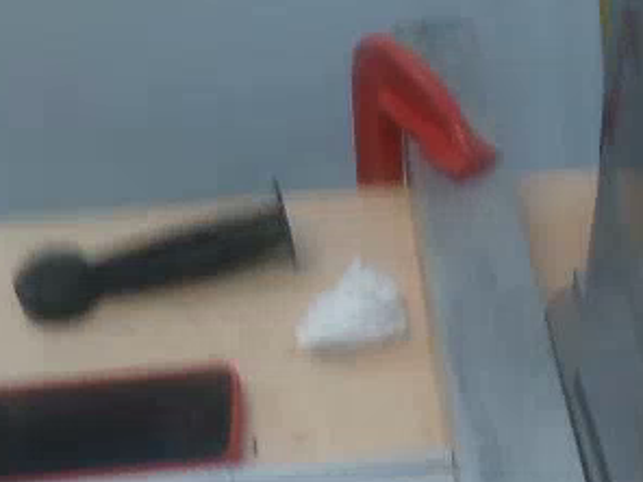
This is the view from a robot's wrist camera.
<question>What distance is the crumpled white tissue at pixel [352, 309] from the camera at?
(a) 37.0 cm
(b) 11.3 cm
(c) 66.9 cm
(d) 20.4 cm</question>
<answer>c</answer>
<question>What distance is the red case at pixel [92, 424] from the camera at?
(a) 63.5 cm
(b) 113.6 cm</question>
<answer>a</answer>
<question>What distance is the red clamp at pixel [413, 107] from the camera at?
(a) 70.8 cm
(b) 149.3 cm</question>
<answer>a</answer>
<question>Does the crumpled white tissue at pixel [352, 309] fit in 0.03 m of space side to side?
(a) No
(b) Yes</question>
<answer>a</answer>
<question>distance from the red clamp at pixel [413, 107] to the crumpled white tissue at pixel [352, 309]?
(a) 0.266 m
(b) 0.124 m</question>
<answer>b</answer>
